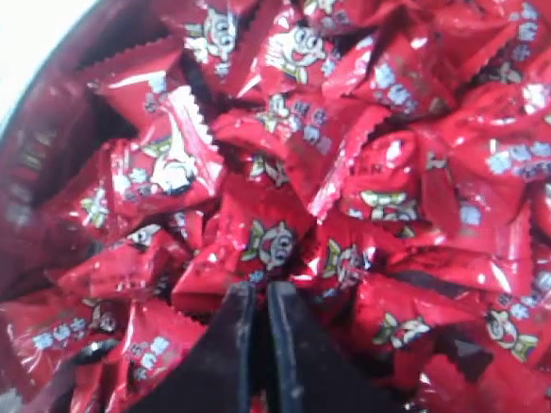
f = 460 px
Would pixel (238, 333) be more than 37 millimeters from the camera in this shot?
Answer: yep
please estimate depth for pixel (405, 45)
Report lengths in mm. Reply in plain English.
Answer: Pixel (405, 45) appears at a camera distance of 101 millimeters.
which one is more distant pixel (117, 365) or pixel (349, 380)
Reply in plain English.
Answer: Seen from the camera, of pixel (117, 365) and pixel (349, 380) the further one is pixel (117, 365).
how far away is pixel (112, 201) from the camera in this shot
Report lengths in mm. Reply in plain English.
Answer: The distance from the camera to pixel (112, 201) is 129 millimeters.
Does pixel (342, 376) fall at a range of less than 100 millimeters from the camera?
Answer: yep
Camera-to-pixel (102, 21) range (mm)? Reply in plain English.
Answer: The depth of pixel (102, 21) is 116 millimeters.
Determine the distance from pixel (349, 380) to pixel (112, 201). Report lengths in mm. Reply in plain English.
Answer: Taking depth into account, pixel (349, 380) and pixel (112, 201) are 83 millimeters apart.
